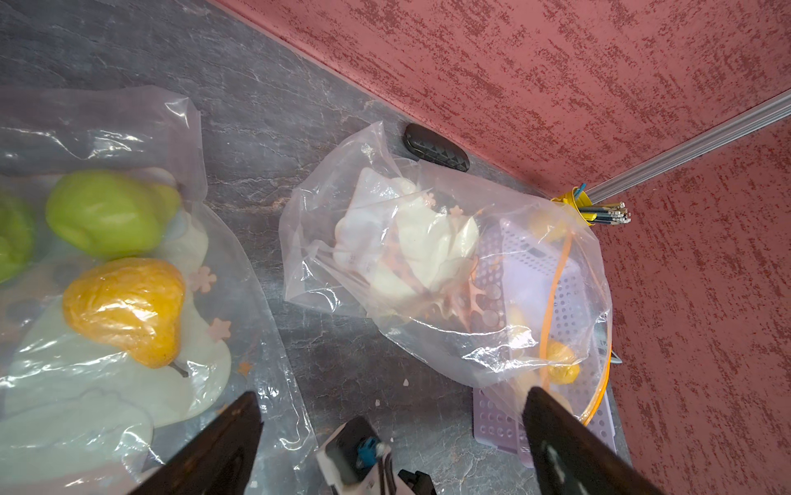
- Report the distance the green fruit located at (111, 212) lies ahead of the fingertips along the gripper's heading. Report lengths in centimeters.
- 15.7 cm forward.
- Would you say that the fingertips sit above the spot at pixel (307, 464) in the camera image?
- Yes.
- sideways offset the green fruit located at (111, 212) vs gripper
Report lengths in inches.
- 9.3 in left, approximately.
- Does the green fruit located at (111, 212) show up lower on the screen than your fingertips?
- No.
